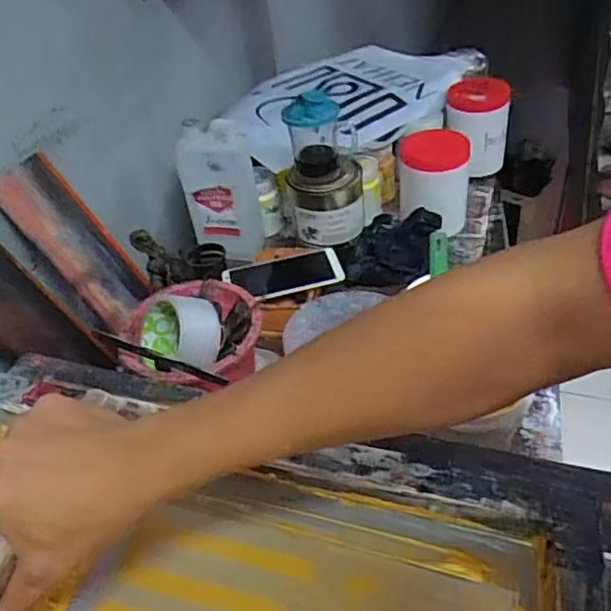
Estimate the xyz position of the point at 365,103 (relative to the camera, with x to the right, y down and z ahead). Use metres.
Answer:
(0.100, -0.338, 1.013)

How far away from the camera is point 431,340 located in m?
0.298

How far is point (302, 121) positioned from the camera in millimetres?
790

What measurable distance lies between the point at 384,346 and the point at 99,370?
0.365 metres

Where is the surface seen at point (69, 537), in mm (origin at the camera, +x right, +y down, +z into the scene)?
(-128, 126, 331)

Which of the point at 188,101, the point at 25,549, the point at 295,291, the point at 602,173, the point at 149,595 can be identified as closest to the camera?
the point at 25,549

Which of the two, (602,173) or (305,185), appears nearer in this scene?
(305,185)

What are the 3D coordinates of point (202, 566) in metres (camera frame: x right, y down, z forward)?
(-0.072, 0.181, 0.425)

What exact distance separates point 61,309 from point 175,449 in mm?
445

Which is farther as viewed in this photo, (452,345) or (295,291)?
(295,291)

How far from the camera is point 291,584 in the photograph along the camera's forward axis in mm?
413

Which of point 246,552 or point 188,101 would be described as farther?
point 188,101

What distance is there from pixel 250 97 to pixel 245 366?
0.635m

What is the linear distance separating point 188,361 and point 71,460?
307mm

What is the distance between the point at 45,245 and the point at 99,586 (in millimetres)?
429

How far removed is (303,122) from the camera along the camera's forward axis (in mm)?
789

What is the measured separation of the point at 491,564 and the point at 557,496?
65mm

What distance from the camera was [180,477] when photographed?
33.4 cm

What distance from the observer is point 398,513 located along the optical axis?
0.441 metres

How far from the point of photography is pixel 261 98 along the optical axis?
3.532ft

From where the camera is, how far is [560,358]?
0.288 metres

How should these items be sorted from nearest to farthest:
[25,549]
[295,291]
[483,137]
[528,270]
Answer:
[528,270] → [25,549] → [295,291] → [483,137]

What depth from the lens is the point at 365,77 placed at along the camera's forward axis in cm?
109.5
